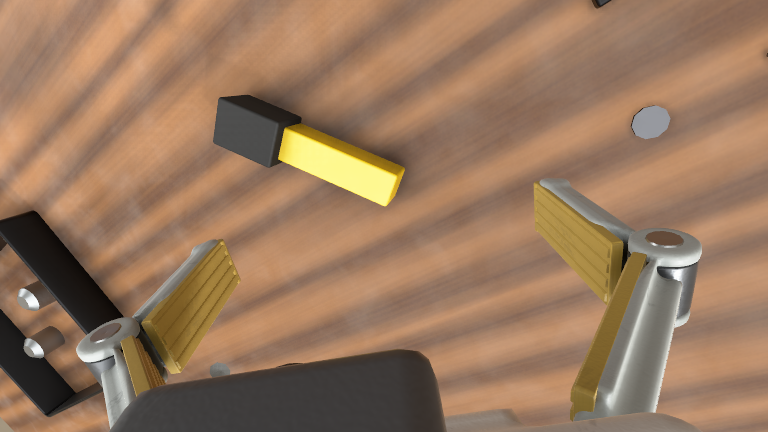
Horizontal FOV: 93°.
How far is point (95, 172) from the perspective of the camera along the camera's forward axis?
0.370 m

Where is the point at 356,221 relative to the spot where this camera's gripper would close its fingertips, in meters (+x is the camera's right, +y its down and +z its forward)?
(-0.021, -0.003, 0.134)

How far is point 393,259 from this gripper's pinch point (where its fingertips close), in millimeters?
140

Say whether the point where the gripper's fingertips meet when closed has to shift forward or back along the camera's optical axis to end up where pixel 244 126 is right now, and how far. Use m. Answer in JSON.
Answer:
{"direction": "forward", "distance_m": 0.090}

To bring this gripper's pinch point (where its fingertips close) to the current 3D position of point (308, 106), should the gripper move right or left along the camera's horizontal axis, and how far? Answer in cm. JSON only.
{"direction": "left", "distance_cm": 5.6}

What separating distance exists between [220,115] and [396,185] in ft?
0.450

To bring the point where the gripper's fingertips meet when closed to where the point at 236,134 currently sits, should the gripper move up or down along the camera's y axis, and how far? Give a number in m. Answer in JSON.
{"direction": "up", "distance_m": 0.067}

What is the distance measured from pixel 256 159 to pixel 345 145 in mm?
66

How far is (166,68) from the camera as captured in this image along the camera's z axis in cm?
30.5

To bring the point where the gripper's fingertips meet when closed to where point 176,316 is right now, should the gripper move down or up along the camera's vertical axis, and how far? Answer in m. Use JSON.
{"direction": "down", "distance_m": 0.028}

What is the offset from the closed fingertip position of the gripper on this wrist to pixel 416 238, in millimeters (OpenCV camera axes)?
(29, 10, 124)

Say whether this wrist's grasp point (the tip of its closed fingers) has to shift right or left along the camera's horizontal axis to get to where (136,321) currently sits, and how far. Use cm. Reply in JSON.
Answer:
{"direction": "left", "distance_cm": 8.0}

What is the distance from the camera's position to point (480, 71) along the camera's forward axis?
0.240m

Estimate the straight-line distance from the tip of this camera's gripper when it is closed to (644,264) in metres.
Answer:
0.103

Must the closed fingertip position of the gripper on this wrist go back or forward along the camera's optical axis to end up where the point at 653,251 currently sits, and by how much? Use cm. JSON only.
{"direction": "back", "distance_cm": 7.1}

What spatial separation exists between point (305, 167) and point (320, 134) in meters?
0.029

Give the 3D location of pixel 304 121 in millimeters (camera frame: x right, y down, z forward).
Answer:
(-62, -74, 287)

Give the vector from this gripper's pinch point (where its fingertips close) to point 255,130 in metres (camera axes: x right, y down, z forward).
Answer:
(-0.089, -0.069, 0.089)

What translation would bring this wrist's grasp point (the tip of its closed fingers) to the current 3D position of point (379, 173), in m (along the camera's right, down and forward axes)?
(-0.001, -0.038, 0.085)

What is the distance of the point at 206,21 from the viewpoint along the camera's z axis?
28.0 centimetres
